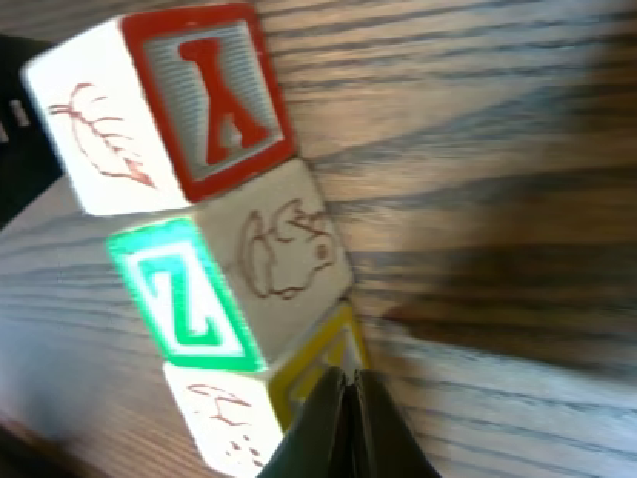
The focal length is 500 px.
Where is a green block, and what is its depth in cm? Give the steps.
Position in the image: (162, 258)
Endpoints: (146, 227), (219, 367)
Apparent size = √((219 - 146)² + (367 - 227)²) = 158 px
True size ≈ 2.9 cm
Distance from the camera = focal length × true size / apparent size = 500 × 2.9 / 158 = 9.2 cm
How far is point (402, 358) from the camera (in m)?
0.109
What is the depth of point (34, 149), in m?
0.101
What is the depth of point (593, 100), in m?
0.069
